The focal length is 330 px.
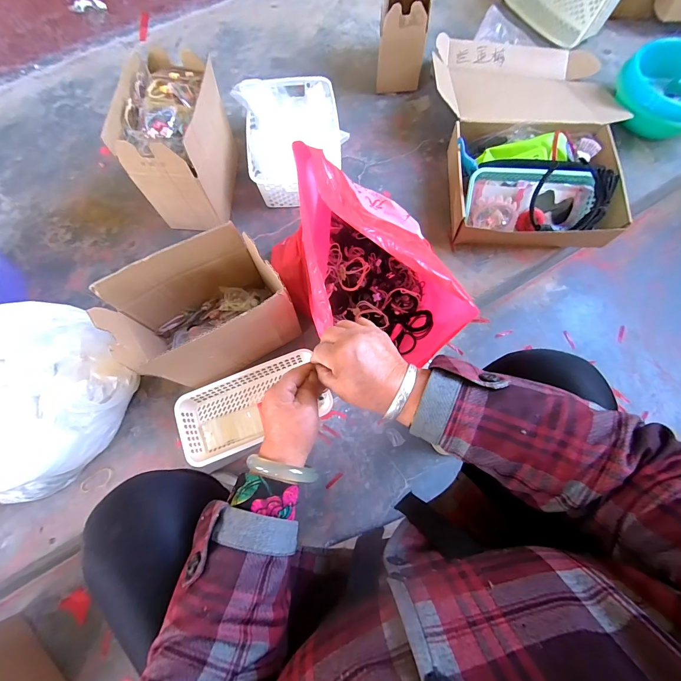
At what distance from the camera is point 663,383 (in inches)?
32.17

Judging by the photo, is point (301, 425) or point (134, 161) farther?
point (134, 161)

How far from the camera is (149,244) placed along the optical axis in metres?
0.736

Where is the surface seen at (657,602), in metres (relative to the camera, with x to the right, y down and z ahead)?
(0.190, 0.157, 0.198)

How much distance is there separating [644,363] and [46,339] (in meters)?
1.315

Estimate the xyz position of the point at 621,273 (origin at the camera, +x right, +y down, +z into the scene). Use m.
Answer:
(0.794, -0.191, 0.932)

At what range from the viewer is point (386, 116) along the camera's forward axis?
86.9 cm

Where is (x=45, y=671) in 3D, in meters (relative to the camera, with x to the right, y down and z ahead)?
(-0.584, 0.656, 0.653)

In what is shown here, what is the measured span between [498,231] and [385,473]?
580 mm

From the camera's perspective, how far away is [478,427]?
295 millimetres

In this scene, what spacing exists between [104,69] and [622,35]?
1481 mm

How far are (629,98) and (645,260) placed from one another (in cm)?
42.9

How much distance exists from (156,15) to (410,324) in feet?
3.924

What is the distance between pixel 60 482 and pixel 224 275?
1.515 feet

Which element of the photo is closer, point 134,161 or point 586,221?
point 134,161

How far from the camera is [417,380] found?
1.049ft

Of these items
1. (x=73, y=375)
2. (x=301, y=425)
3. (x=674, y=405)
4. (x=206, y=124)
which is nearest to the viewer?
(x=301, y=425)

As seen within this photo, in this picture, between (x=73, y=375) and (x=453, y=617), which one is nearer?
(x=453, y=617)

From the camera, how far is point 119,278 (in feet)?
1.580

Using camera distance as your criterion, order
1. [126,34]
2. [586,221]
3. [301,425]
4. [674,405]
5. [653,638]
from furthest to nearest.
[126,34] → [674,405] → [586,221] → [301,425] → [653,638]

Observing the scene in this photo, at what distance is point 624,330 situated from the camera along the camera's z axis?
0.879 meters

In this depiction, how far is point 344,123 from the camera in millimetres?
859

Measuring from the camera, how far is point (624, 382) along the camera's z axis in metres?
0.824
